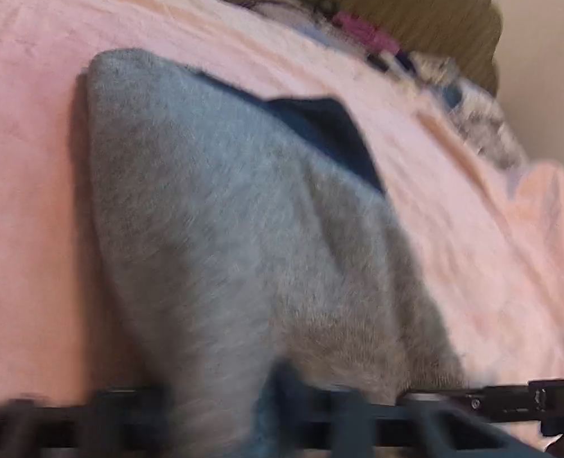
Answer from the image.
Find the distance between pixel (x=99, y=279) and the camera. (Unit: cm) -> approx. 15.1 centimeters
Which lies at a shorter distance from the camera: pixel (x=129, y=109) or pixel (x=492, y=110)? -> pixel (x=129, y=109)
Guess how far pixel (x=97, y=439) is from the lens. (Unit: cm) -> approx. 6.9 centimeters
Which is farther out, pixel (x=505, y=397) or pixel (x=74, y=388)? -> pixel (x=505, y=397)
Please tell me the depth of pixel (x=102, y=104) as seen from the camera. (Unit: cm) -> approx. 19.2 centimeters
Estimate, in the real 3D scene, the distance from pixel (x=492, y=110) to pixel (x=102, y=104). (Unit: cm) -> approx. 143.9 centimeters
